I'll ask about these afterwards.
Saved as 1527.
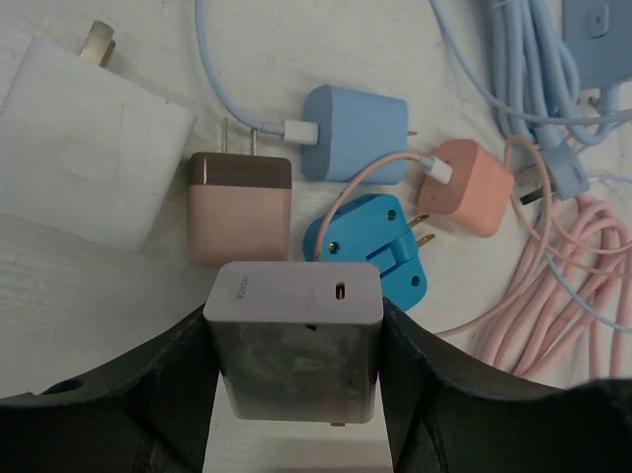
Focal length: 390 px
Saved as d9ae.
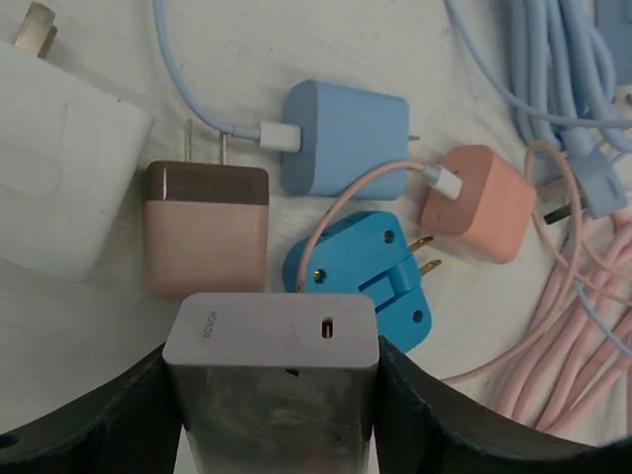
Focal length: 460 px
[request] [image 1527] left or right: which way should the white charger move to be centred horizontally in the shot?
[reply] right
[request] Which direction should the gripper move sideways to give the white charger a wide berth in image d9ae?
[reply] right
